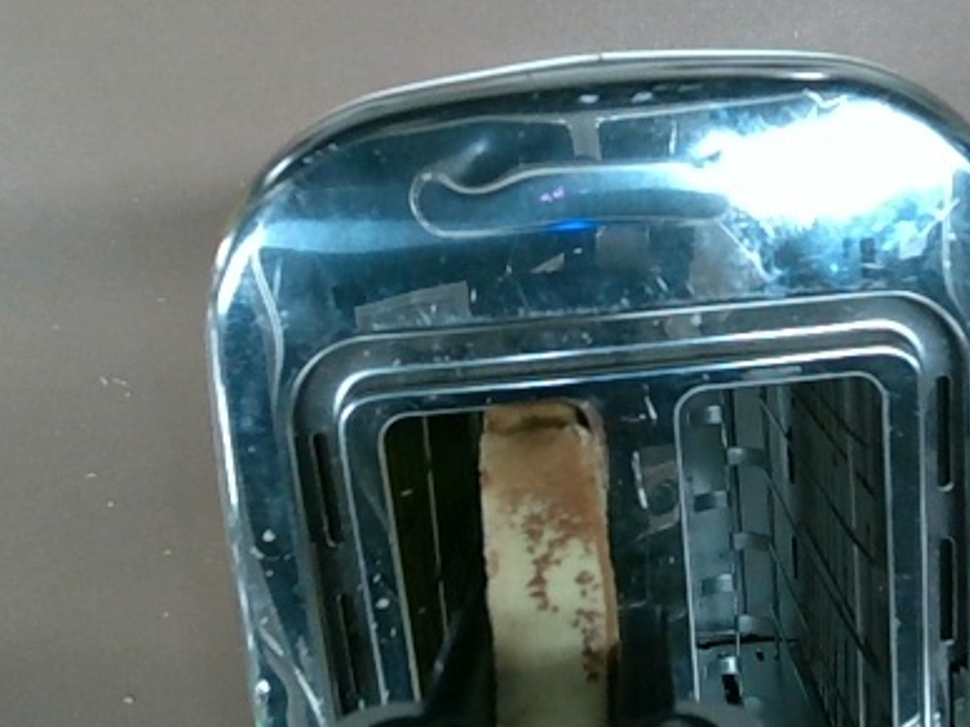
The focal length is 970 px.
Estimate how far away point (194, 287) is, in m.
0.345
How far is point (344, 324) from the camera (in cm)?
16.2
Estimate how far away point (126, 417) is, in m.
0.353
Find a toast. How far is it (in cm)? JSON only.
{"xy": [542, 540], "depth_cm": 15.1}
